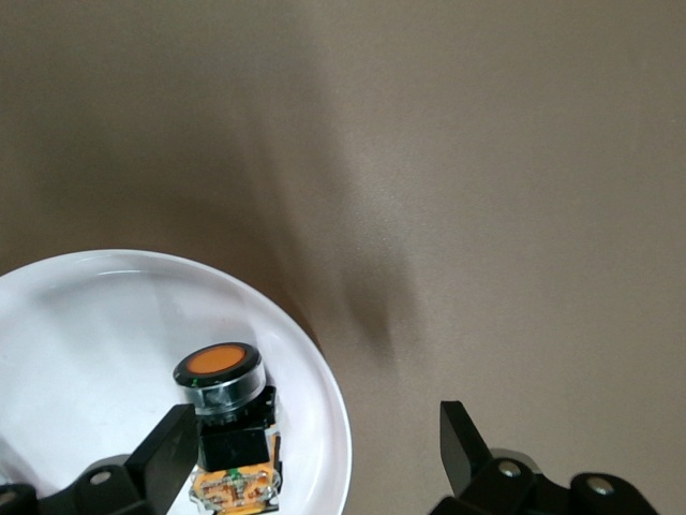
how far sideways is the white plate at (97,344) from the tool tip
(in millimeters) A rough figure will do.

left by 96

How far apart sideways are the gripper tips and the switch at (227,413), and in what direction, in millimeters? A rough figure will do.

left by 35

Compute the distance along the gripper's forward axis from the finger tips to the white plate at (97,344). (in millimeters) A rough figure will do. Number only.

17

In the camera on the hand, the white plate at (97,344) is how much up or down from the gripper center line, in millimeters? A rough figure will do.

up by 21

